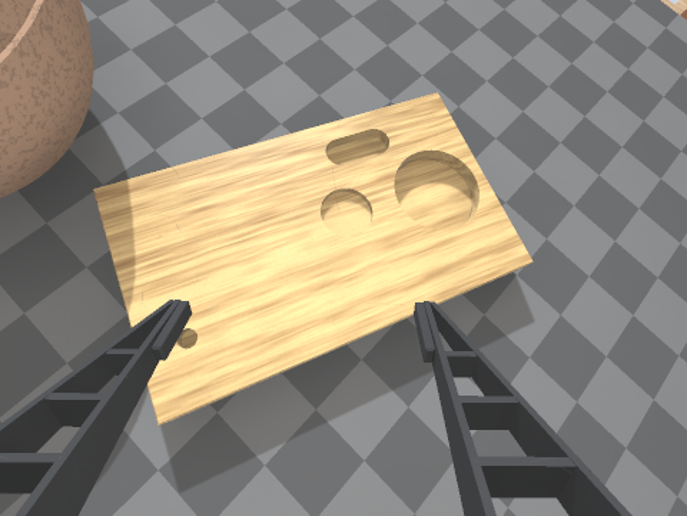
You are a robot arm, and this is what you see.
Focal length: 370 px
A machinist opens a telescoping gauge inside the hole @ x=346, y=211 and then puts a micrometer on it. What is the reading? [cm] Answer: 2.2
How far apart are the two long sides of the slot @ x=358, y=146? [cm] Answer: 1.3
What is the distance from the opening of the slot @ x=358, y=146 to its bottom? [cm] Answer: 0.6
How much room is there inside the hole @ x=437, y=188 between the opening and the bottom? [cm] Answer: 0.8
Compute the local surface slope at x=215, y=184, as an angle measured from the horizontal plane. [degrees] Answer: 0
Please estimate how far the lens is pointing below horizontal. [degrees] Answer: 72
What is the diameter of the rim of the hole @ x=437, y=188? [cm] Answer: 3.9
